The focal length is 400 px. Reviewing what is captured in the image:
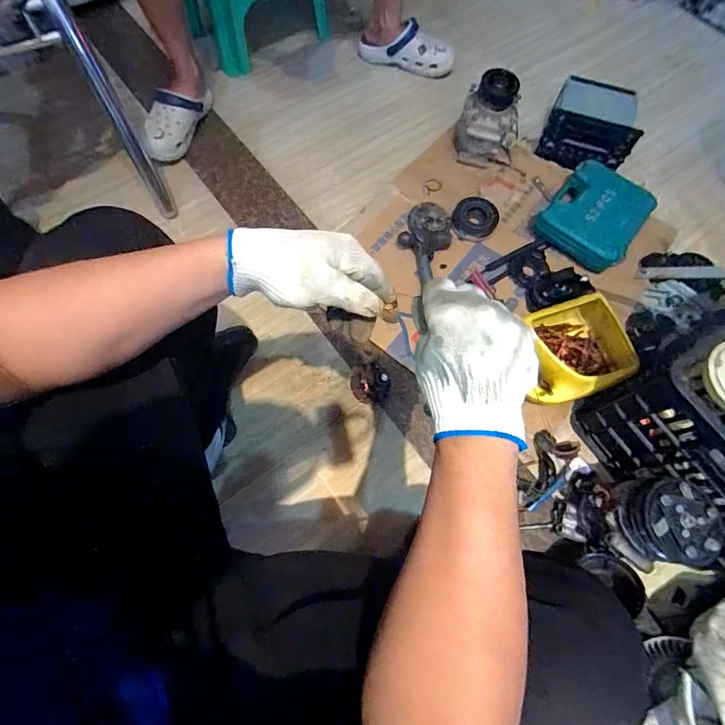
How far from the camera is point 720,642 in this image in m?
0.556

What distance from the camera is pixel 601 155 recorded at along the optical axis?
1018 millimetres

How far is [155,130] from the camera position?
37.57 inches

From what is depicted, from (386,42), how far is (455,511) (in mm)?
1364

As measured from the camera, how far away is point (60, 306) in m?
0.313

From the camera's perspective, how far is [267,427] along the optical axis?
786mm

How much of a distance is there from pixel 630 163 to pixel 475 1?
0.833 meters

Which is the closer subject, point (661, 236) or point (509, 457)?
point (509, 457)

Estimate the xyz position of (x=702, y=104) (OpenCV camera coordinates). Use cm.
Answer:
(102.0, -77.5, 120.7)

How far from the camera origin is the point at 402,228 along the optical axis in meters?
0.941

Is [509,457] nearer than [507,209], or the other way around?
[509,457]

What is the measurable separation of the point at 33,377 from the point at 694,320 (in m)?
1.167

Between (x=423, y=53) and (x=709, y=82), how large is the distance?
91.3 cm

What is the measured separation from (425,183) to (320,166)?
10.71 inches

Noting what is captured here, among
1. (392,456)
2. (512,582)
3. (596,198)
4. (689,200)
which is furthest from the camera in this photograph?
(689,200)

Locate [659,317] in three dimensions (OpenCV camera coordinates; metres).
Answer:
(0.663, -0.100, 0.897)

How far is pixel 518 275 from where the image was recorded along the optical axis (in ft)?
3.000

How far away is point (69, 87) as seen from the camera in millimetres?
1065

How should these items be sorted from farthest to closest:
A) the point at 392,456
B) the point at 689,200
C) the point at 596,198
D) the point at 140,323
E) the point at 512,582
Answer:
the point at 689,200, the point at 596,198, the point at 392,456, the point at 140,323, the point at 512,582

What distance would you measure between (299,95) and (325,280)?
1.098 m

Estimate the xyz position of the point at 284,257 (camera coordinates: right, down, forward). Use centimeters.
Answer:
(-6.1, -8.3, 31.7)

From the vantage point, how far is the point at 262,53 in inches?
47.43

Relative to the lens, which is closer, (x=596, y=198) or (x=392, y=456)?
(x=392, y=456)
